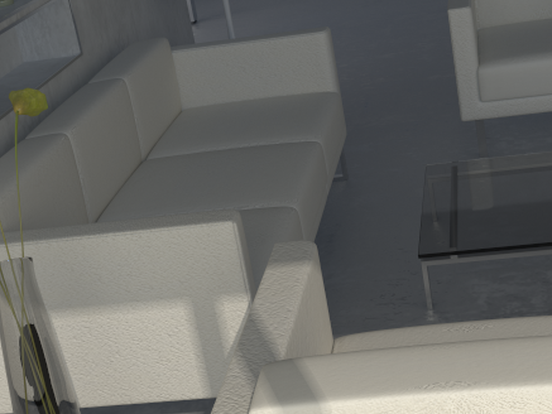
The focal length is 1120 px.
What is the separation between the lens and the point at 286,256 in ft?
7.31

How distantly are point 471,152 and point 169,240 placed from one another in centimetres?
214

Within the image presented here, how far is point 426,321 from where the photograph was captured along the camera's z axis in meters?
3.14

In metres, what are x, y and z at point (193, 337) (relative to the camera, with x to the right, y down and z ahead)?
(-0.19, 0.30, 2.59)

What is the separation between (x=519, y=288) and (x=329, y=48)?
4.36ft

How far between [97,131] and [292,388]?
1.87 m

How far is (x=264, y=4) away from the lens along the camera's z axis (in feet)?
26.3

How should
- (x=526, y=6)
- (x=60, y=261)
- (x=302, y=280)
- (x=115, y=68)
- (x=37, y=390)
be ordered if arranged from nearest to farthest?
(x=302, y=280) → (x=37, y=390) → (x=60, y=261) → (x=115, y=68) → (x=526, y=6)

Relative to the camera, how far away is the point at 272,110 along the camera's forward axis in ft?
13.1

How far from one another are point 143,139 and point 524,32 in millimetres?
1648

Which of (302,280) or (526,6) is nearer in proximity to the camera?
(302,280)

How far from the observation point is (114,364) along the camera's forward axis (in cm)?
265

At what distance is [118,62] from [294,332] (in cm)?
212

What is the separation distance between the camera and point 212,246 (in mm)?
2491

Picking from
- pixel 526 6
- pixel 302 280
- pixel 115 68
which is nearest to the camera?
pixel 302 280

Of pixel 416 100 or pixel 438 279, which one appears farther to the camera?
pixel 416 100

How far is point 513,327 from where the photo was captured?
2.23m

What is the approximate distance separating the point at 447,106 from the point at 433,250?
1983 mm

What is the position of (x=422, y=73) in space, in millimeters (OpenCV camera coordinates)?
(734, -667, 5560)

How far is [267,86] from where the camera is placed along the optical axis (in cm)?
421

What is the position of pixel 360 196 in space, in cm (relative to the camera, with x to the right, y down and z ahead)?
(31, -4, 412)

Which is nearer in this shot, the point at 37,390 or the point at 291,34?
the point at 37,390

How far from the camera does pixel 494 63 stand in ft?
13.5
